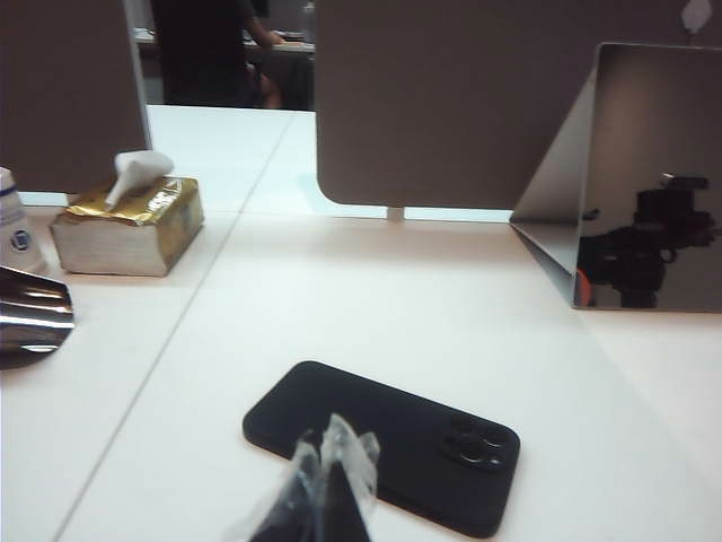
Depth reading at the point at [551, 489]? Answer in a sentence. From where the picture was taken, the point at [551, 489] is about 296 mm away.
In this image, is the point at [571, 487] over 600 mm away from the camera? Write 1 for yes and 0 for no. 0
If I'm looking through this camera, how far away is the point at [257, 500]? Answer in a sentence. The depth of the point at [257, 500] is 281 mm.
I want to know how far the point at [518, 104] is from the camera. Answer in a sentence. From where the picture was taken, the point at [518, 104] is about 590 mm away.
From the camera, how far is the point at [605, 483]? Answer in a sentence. The estimated depth of the point at [605, 483] from the camera is 301 mm.
